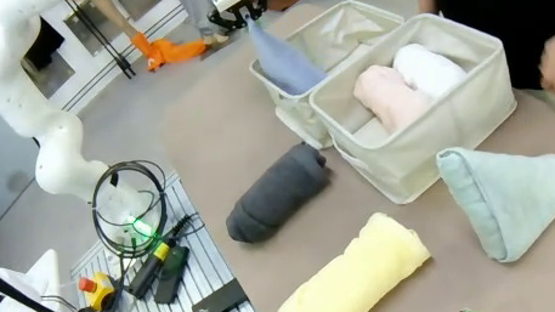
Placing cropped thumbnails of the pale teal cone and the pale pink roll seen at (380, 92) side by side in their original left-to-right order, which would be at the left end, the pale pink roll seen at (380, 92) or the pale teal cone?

The pale pink roll.

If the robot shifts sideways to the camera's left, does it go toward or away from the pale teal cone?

Away from.

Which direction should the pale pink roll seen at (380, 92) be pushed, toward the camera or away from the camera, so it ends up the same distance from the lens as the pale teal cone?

Toward the camera.

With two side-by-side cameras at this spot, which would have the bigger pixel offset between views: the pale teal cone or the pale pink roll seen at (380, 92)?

The pale teal cone.

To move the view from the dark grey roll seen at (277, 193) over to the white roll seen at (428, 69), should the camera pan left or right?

Right.

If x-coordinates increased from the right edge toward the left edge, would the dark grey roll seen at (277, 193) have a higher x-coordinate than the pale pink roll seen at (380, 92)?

Yes.

